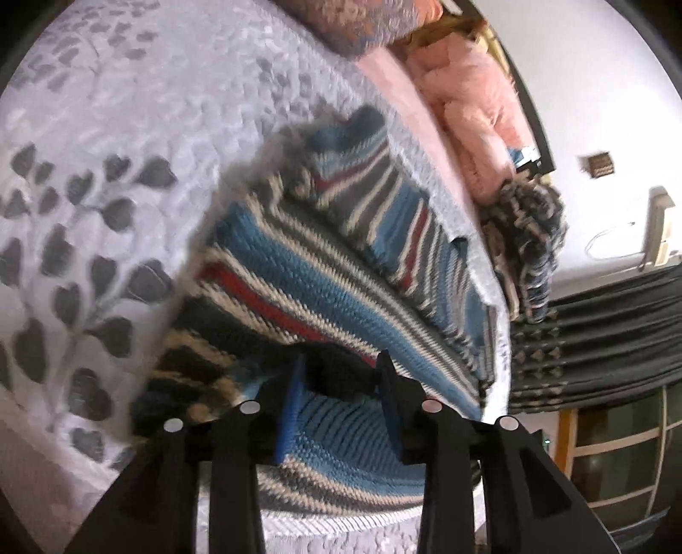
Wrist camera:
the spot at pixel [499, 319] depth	28.2 inches
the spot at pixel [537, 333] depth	82.1 inches
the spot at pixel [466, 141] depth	27.3 inches
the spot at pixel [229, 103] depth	6.2 inches
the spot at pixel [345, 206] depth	7.5 inches
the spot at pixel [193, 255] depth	5.0 inches
